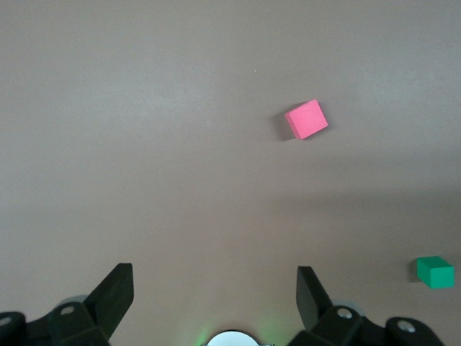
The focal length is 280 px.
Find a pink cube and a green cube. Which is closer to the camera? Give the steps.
Pink cube: pixel (306, 119), depth ≈ 55.5 cm
Green cube: pixel (436, 273), depth ≈ 61.1 cm
Compare the depths: 55.5 < 61.1
Closer: pink cube
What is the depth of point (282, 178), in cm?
63.6
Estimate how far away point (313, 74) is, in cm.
59.3
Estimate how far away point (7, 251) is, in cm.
70.0
